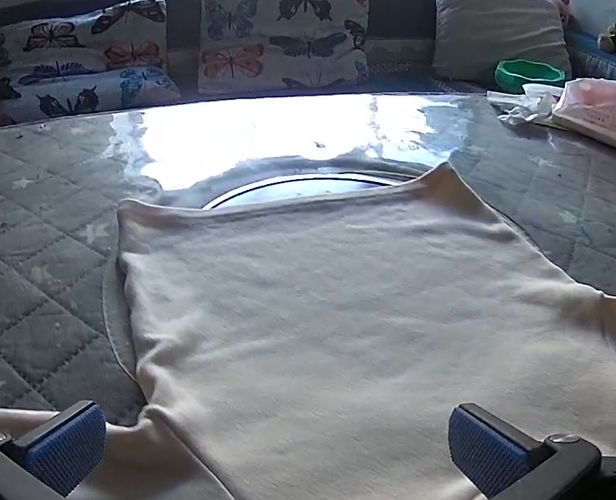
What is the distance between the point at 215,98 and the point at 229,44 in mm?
224

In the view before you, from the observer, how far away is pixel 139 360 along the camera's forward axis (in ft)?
0.867

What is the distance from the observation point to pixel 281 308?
1.039 feet

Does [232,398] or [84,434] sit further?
[232,398]

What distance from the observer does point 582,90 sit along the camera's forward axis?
599 mm

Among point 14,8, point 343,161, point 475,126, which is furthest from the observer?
point 14,8

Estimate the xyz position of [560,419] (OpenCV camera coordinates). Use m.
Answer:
(0.128, 0.083, 0.239)

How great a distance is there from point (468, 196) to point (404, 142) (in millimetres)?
136

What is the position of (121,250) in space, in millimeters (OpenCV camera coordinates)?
(-125, -1, 345)

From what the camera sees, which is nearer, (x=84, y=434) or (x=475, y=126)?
(x=84, y=434)

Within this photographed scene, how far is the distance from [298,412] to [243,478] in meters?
0.048

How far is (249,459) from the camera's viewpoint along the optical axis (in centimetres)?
21.7

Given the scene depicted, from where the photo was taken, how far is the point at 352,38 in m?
1.827

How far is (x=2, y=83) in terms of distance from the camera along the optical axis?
4.987ft

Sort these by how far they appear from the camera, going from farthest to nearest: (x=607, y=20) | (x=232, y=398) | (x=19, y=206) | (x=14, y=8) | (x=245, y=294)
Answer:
1. (x=607, y=20)
2. (x=14, y=8)
3. (x=19, y=206)
4. (x=245, y=294)
5. (x=232, y=398)

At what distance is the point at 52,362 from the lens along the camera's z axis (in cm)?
27.0

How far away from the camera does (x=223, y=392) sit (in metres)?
0.254

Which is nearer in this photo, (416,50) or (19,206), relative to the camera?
(19,206)

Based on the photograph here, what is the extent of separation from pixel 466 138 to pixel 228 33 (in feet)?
4.615

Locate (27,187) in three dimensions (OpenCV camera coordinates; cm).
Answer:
(-25.9, -6.1, 44.7)

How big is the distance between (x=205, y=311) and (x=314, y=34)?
167.5cm

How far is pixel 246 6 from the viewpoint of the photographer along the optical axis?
1.717 meters

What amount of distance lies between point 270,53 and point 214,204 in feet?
4.881
